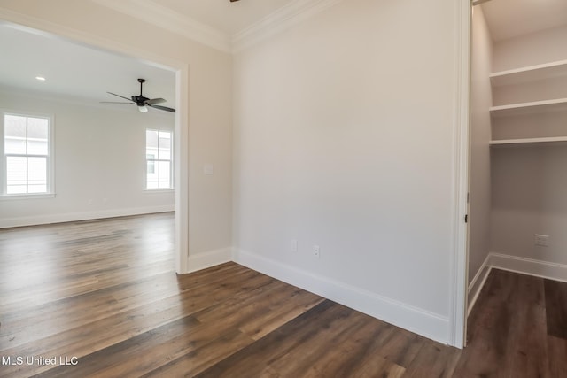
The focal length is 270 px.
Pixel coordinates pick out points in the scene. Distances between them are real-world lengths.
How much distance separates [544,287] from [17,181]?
8.78 meters

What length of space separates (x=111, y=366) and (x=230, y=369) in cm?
71

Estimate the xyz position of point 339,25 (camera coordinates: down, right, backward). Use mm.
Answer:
(-1442, 495, -2357)

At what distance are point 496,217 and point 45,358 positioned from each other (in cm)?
454

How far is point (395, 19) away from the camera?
6.66ft

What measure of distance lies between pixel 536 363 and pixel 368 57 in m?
2.38

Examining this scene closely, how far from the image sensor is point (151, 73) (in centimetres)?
436

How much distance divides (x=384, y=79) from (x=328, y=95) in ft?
1.68

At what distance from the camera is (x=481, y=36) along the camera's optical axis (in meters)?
2.56

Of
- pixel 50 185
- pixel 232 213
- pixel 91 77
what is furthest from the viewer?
pixel 50 185

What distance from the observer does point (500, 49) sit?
3213 millimetres

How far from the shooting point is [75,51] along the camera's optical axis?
3.57 m

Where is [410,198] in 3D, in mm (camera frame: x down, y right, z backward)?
(72, 945, -1993)

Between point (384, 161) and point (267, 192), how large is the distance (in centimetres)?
139

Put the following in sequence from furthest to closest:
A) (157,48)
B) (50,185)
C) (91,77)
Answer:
(50,185) → (91,77) → (157,48)

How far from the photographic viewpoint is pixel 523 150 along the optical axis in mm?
3137

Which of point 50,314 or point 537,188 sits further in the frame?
point 537,188

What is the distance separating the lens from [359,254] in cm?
229

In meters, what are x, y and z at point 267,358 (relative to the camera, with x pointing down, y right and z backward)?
(1.07, -0.10, -1.69)

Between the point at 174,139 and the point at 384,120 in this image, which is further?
the point at 174,139

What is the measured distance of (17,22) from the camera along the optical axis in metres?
2.03

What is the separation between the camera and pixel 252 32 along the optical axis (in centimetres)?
307

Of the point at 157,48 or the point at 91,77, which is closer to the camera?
the point at 157,48
